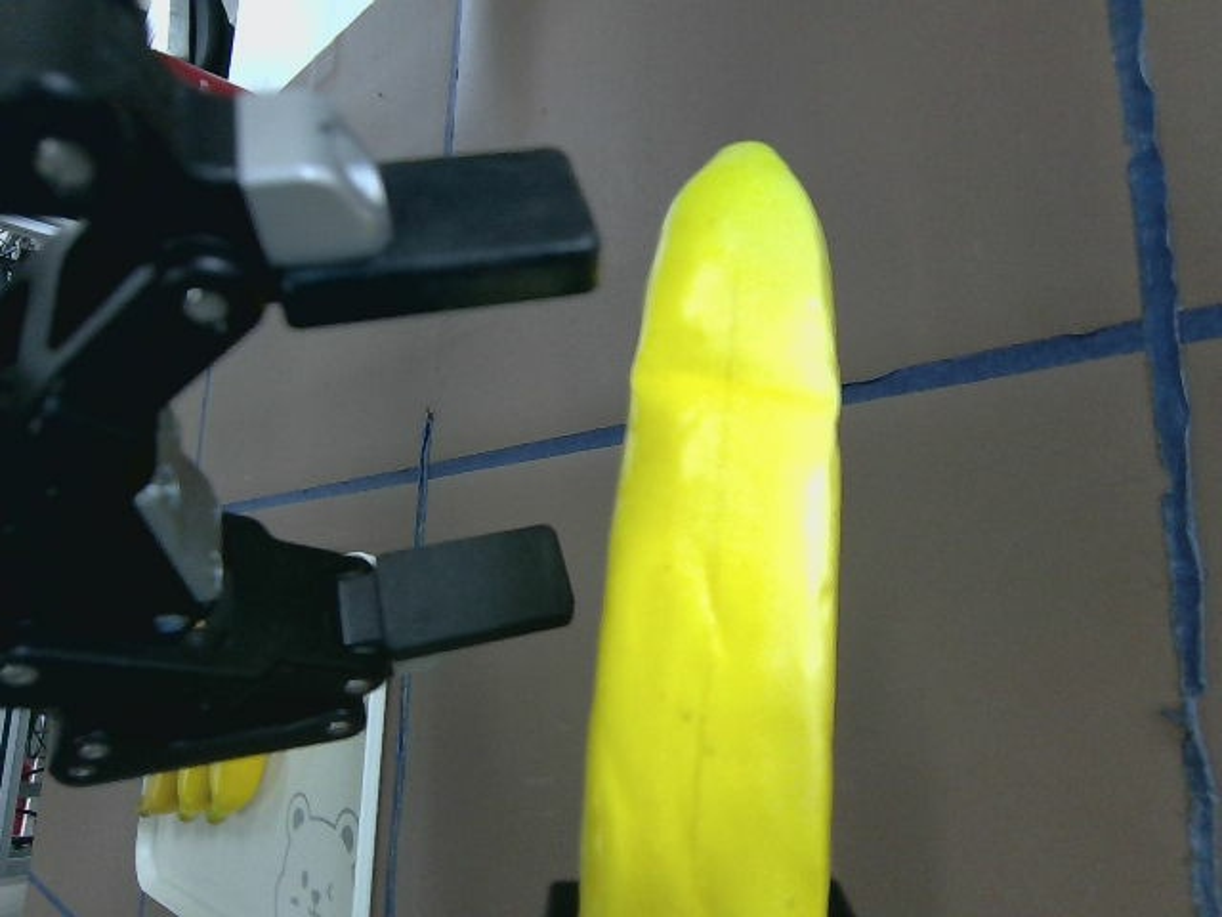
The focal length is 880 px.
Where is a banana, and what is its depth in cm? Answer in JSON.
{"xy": [715, 686], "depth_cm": 11.9}
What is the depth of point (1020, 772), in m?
0.268
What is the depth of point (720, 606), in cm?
12.1
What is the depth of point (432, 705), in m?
0.493
